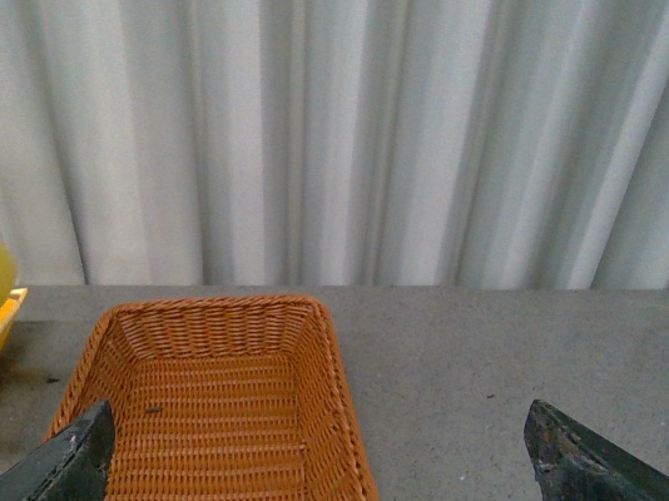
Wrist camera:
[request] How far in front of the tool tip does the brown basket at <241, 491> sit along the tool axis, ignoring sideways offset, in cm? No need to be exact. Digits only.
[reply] 20
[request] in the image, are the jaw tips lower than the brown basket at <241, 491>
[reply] no
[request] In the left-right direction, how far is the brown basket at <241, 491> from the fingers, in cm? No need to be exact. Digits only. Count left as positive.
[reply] 3
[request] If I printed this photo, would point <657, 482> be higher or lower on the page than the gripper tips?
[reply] lower
